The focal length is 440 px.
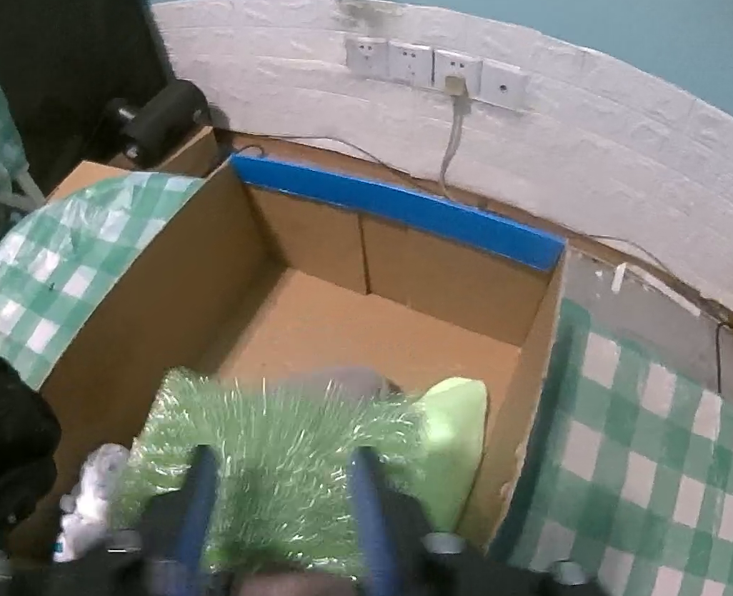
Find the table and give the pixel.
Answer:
(679, 458)

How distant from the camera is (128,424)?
0.849ft

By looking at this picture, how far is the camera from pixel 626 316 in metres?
0.775

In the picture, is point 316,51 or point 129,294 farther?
point 316,51

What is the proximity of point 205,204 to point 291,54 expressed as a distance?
0.697 metres

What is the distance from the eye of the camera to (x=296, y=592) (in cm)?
15.2

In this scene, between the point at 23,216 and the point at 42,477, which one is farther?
the point at 23,216

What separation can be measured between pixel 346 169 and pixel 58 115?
667 mm

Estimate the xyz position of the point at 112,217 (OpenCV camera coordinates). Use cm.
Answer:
(-26.6, -9.4, 41.3)

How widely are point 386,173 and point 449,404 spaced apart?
793 mm

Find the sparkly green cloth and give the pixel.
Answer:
(279, 444)

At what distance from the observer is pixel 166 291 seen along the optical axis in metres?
0.267

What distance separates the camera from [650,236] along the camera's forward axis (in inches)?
29.49

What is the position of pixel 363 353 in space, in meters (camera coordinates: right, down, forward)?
(-0.002, 0.040, 0.317)

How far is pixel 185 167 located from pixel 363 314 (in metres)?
0.810

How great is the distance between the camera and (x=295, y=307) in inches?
13.49

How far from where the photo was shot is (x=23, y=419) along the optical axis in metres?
0.128

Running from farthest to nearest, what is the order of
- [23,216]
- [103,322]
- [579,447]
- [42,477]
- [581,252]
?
[23,216], [581,252], [579,447], [103,322], [42,477]

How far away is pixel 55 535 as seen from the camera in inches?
7.99
